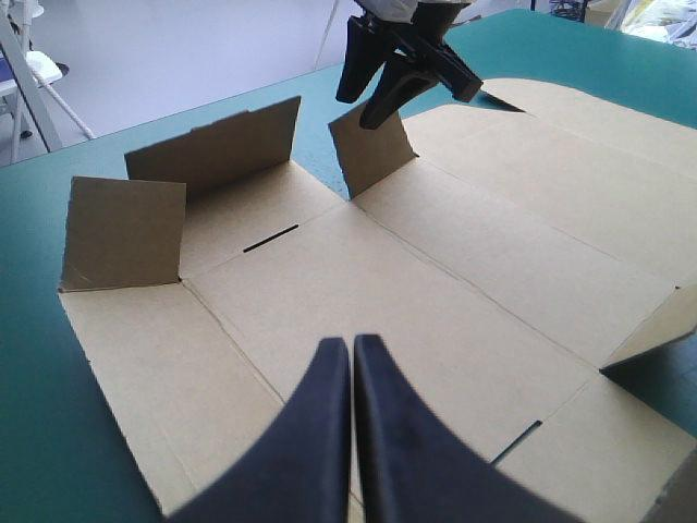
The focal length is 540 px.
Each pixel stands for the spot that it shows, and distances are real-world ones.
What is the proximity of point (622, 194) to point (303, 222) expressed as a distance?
307 mm

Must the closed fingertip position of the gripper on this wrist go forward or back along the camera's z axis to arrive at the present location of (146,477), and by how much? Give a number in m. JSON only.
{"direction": "forward", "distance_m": 0.189}

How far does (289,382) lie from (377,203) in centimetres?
22.4

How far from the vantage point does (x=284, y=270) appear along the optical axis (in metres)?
0.473

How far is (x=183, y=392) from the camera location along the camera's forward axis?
38.1 cm

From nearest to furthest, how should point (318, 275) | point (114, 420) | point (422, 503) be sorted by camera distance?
point (422, 503) → point (114, 420) → point (318, 275)

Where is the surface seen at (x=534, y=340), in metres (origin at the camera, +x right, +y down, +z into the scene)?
(0.137, 0.076, 0.390)

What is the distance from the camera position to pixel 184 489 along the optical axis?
0.311m

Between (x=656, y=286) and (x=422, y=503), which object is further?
(x=656, y=286)

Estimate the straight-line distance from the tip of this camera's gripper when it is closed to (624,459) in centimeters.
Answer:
27.2

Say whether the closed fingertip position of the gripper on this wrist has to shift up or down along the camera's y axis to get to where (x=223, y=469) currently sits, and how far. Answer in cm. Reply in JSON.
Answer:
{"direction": "down", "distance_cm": 11.2}

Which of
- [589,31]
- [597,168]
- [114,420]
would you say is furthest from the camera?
[589,31]

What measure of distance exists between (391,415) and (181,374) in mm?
344

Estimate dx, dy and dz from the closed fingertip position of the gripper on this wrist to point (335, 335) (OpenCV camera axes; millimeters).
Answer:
(-8, 45, 291)

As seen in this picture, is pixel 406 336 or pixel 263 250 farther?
pixel 263 250

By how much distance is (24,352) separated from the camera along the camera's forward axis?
0.427m

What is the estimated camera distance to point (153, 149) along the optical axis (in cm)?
48.5

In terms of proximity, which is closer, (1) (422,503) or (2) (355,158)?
(1) (422,503)

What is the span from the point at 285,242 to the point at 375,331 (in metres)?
0.140

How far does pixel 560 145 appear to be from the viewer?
59.9cm

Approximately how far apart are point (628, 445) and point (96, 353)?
0.347 meters

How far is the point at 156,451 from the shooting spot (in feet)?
1.078

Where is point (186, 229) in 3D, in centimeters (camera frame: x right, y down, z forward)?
(-15.6, -0.5, 53.5)

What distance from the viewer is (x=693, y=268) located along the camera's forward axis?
1.424ft

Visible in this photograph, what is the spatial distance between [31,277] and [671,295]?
543 millimetres

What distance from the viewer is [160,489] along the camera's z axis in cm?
30.5

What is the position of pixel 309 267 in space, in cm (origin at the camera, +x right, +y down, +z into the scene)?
(-3.0, 2.9, 47.4)
